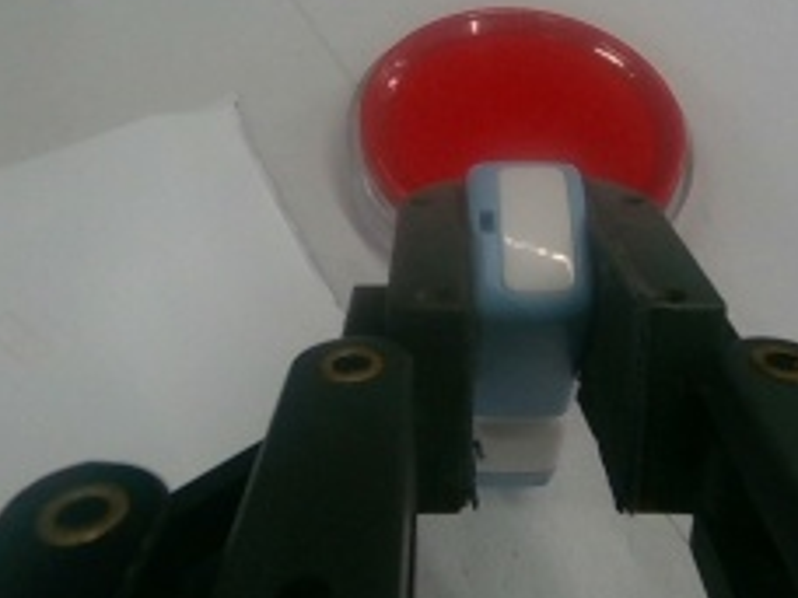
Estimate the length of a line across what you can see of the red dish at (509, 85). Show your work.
Real size ≈ 7.5 cm
Edge pixels: (358, 105), (680, 109)
Apparent size = √((680 - 358)² + (109 - 105)²) = 322 px
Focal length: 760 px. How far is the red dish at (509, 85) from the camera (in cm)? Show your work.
Distance from the camera = focal length × real size / apparent size = 760 × 7.5 / 322 = 17.7 cm
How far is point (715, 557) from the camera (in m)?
0.071
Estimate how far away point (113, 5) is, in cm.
21.5
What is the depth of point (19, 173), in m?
0.178
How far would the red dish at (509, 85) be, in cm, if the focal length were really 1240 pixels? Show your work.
Distance from the camera = focal length × real size / apparent size = 1240 × 7.5 / 322 = 28.9 cm
